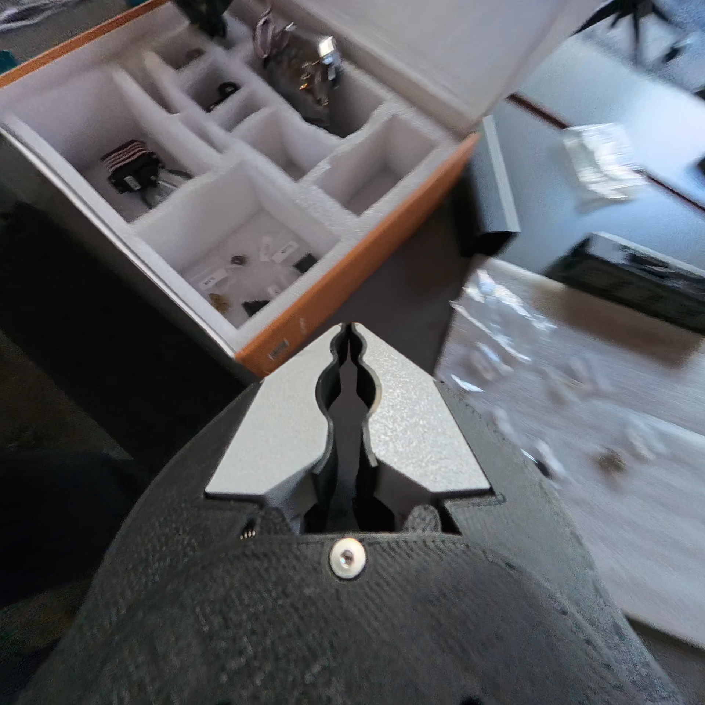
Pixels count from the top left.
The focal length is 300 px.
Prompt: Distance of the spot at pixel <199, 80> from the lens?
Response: 29.3 cm

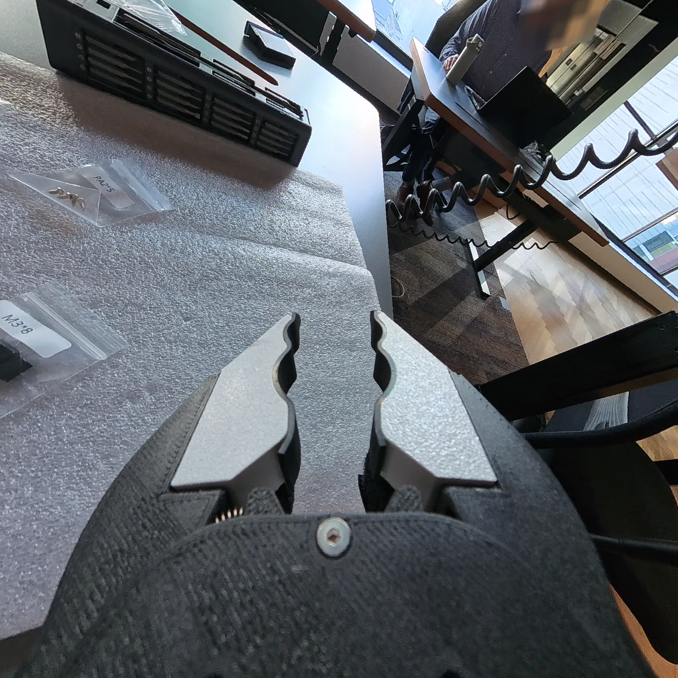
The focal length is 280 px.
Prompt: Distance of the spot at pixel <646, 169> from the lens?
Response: 325.1 cm

